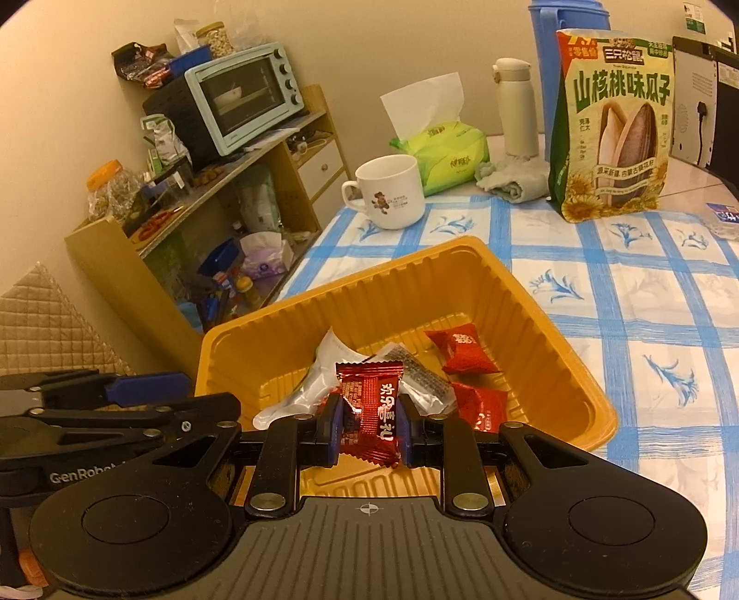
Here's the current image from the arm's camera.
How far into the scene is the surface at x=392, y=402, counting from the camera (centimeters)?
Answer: around 14 cm
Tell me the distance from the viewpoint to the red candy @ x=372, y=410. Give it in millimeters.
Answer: around 141 mm
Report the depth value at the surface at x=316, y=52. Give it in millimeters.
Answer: around 930 mm
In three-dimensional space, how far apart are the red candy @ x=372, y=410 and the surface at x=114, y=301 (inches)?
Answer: around 39 in
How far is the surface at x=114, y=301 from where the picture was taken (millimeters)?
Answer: around 795 mm
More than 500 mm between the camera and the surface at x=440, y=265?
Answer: no
